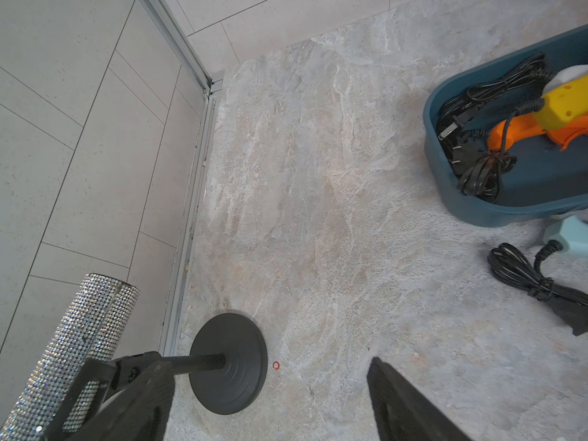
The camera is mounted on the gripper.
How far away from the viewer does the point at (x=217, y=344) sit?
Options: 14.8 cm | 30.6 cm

30.6 cm

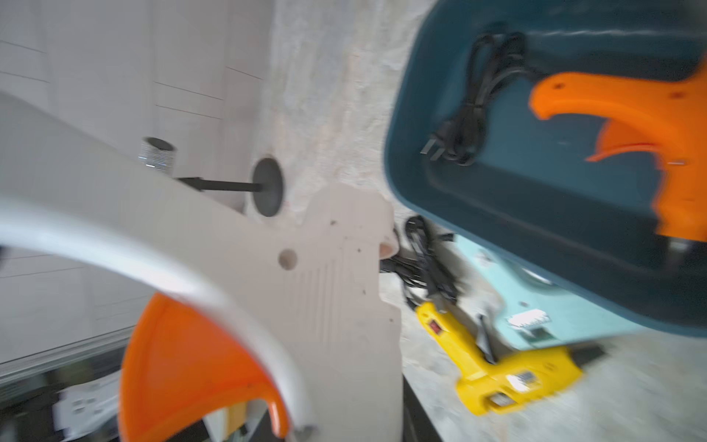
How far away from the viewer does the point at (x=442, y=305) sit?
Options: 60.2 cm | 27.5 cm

27.5 cm

